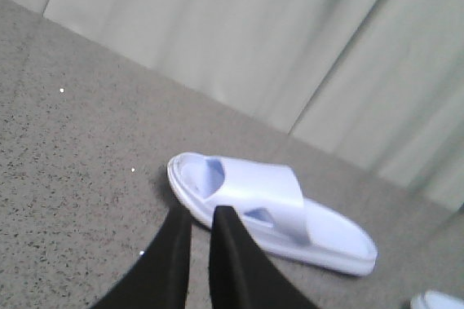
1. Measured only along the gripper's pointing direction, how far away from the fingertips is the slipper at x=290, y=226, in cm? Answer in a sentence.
In the gripper's forward direction, the gap from the tips to the slipper at x=290, y=226 measures 20.9 cm.
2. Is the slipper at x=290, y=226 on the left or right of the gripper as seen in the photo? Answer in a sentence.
In the photo, the slipper at x=290, y=226 is found to the right of the gripper.
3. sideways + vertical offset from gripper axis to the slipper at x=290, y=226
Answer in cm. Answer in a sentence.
The in-plane displacement from the gripper axis to the slipper at x=290, y=226 amounts to 8.2 cm right and 14.5 cm down.
